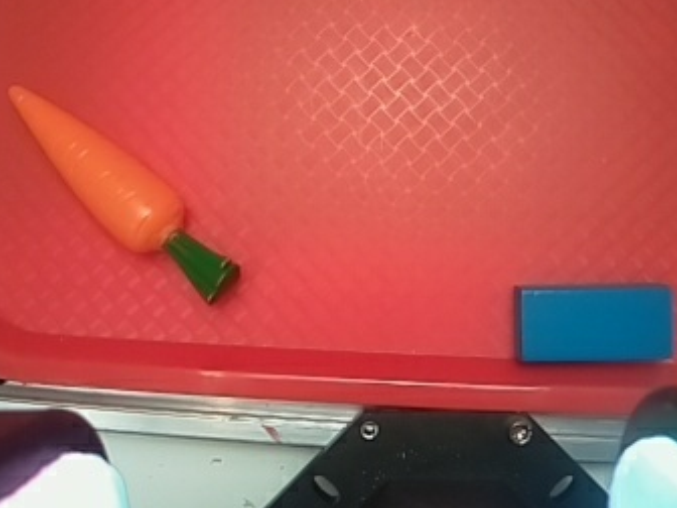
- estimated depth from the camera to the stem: 0.269 m
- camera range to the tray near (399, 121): 0.285 m
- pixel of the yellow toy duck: not in frame
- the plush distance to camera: no plush visible
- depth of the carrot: 0.270 m
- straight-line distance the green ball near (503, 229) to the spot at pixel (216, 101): no green ball in view
